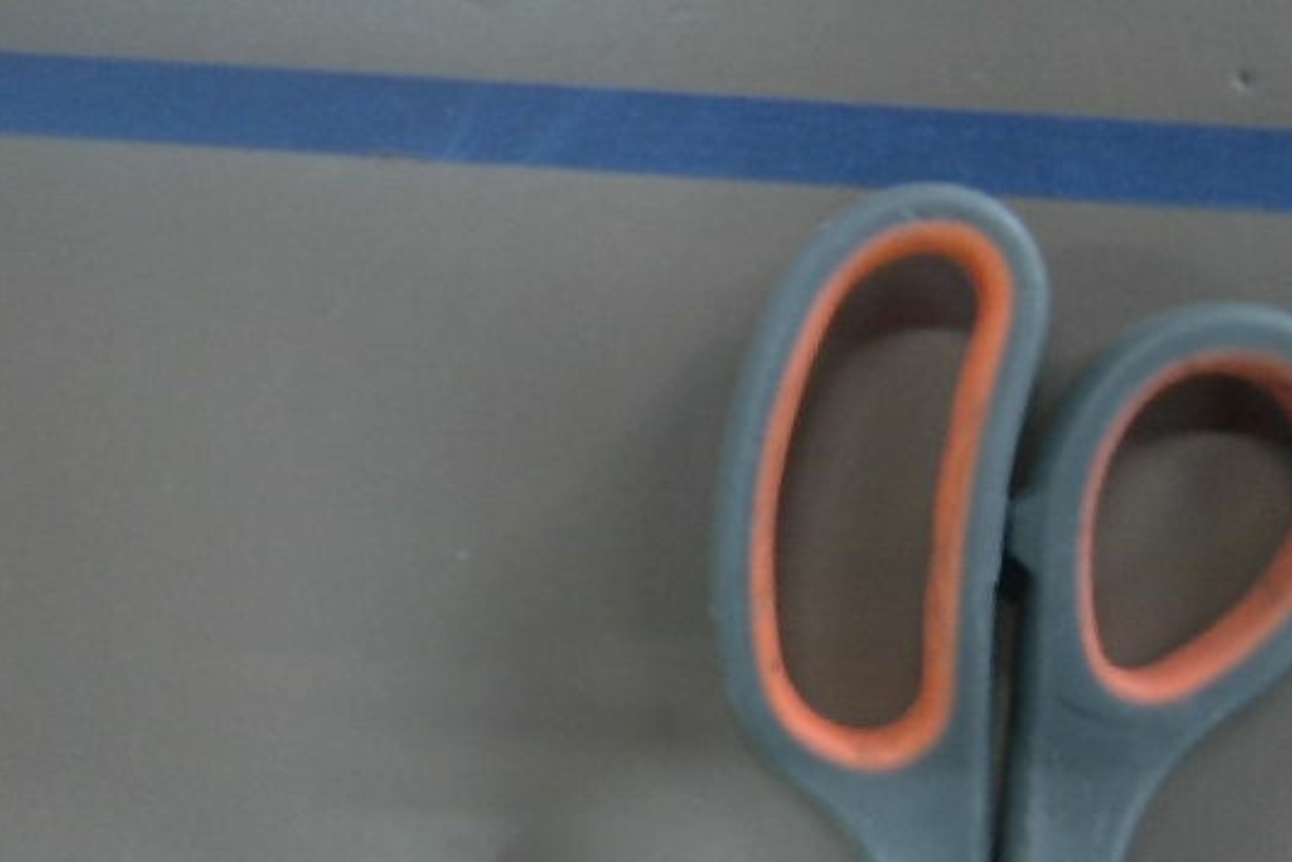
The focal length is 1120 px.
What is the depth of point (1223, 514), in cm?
14.3
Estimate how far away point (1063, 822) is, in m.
0.14
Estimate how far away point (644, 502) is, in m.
0.14
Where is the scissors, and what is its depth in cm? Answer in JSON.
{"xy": [952, 819], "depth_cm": 14.0}
